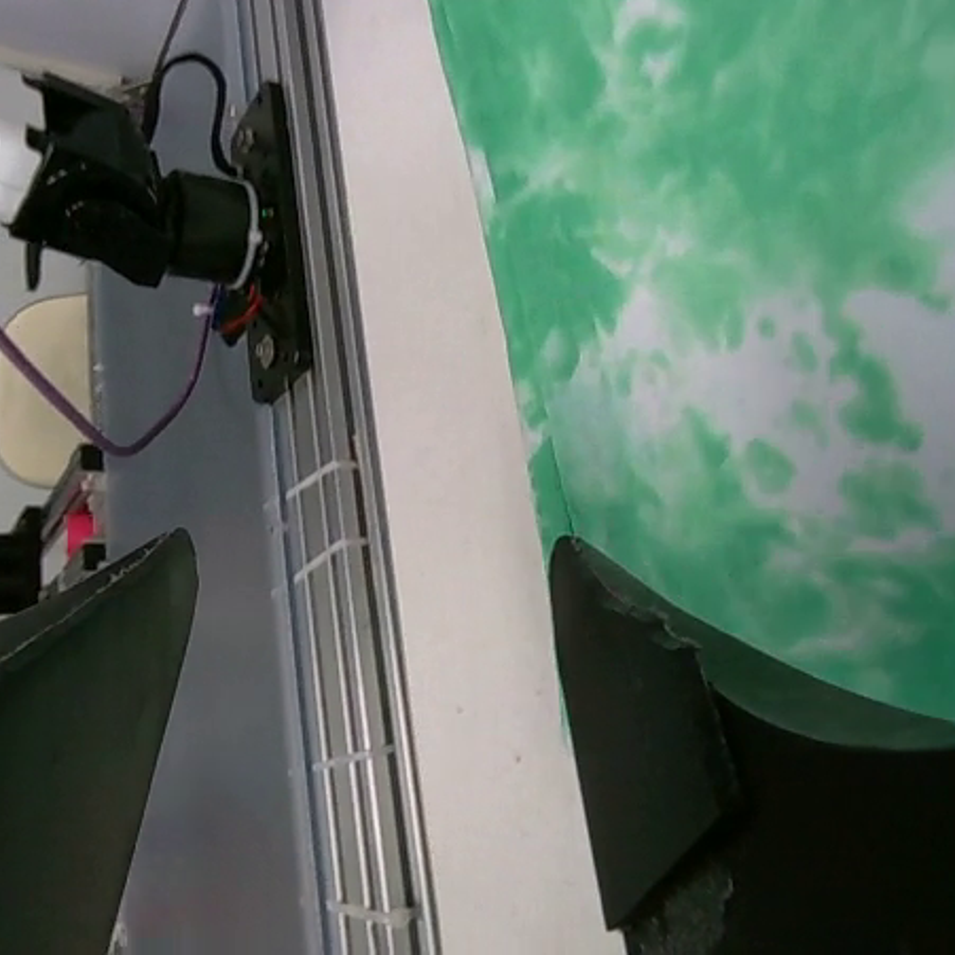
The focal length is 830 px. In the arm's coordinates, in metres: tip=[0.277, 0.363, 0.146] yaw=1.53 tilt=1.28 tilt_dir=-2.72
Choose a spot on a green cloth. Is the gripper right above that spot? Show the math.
Green cloth: pixel (780, 166)
Where the gripper would land: (681, 561)
Error right in the image: about 0.034 m
Error up in the image: about 0.085 m
Image right, in the arm's axes = (cos(yaw), sin(yaw)) = (cos(1.53), sin(1.53)) = (0.041, 0.999)
Image up, in the arm's axes = (-sin(yaw), cos(yaw)) = (-0.999, 0.041)
Move = error right * image right + error up * image up = 0.034 * (0.041, 0.999) + 0.085 * (-0.999, 0.041) = (-0.084, 0.037) m
Goal = tip + move = (0.277, 0.363) + (-0.084, 0.037) = (0.193, 0.400) m
Distance to move = sqrt((-0.084)^2 + 0.037^2) = 0.092 m
Lined up (within 0.02 m)? 0.092 >= 0.02, so no
